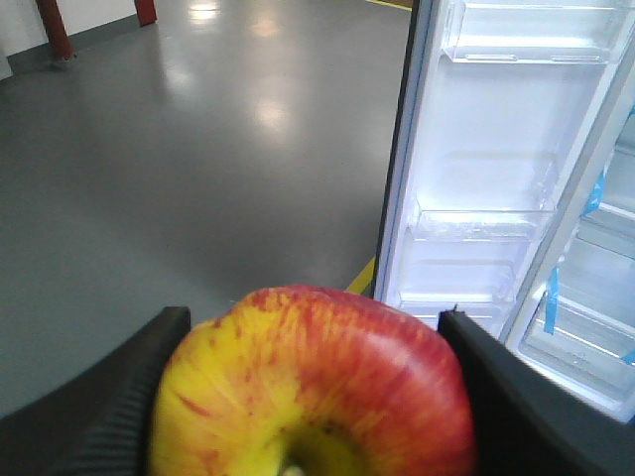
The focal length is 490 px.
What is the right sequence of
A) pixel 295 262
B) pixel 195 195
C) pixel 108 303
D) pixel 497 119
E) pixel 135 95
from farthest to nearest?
1. pixel 135 95
2. pixel 195 195
3. pixel 295 262
4. pixel 108 303
5. pixel 497 119

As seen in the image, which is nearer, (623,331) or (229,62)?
(623,331)

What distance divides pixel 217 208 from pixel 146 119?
910 millimetres

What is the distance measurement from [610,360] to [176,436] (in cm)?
150.6

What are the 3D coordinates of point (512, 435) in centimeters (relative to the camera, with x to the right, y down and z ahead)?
(3.1, 3.4, 7.7)

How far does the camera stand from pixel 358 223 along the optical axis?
80.72 inches

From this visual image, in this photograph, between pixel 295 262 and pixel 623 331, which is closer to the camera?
pixel 623 331

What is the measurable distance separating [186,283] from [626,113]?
1432mm

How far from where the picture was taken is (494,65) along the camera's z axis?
0.826 metres

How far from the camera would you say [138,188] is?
7.259 ft

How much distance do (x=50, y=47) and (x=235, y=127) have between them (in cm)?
140.6

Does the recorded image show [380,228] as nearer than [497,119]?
No

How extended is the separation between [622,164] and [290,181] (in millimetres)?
1325

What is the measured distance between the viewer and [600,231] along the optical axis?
5.001 feet

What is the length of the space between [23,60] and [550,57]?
3112 mm

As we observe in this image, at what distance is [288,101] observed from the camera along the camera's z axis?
2.873 m

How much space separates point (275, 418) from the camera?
0.293 ft

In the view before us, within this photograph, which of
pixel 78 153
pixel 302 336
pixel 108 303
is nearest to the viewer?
pixel 302 336

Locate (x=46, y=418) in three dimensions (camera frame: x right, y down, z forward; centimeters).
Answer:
(-3.9, 2.8, 7.1)

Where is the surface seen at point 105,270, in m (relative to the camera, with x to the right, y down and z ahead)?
(-0.781, 0.179, 1.834)

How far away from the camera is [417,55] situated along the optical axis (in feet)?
2.692

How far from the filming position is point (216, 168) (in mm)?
2349

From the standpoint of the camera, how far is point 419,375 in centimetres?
9.1
